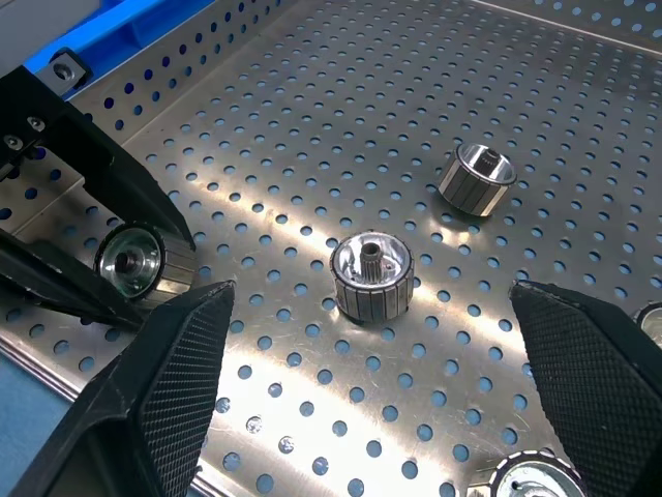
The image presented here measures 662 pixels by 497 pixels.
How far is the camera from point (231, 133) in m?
0.277

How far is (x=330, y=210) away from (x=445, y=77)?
0.171m

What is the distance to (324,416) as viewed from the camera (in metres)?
0.180

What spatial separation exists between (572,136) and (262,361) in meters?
0.266

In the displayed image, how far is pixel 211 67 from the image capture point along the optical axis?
1.023 ft

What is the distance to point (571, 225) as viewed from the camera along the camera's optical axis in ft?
0.814

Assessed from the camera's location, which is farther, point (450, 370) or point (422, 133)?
point (422, 133)

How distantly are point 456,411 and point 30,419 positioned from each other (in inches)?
7.44

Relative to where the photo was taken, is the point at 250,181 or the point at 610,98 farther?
the point at 610,98

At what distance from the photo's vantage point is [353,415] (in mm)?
180

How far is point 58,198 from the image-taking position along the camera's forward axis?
236 millimetres

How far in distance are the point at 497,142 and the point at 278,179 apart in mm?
155

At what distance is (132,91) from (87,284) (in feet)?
0.509

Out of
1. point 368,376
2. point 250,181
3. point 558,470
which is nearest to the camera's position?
point 558,470

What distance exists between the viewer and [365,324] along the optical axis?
0.671ft

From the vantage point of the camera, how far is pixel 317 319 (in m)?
0.205

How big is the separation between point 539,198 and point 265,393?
20.2 cm

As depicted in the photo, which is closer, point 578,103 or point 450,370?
point 450,370

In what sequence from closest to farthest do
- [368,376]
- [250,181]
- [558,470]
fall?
[558,470] < [368,376] < [250,181]

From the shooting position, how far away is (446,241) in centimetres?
23.5

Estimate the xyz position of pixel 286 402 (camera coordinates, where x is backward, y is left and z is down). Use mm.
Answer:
(-182, 18, 69)

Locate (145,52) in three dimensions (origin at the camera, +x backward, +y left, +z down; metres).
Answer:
(-0.254, 0.114, -0.124)

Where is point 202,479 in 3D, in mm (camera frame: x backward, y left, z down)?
(-163, 50, 93)
